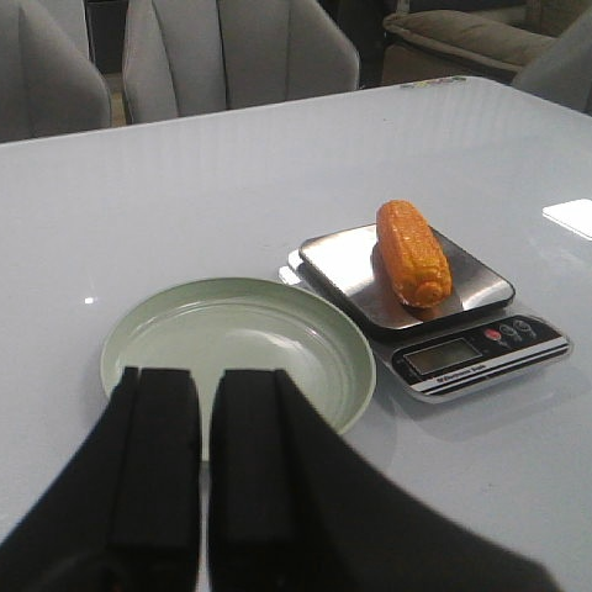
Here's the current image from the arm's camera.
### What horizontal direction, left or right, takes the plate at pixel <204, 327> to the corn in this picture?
right

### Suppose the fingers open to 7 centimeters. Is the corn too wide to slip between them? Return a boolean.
False

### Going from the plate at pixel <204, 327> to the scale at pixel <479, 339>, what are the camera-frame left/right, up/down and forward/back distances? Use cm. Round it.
right by 21, then down by 1, then back by 4

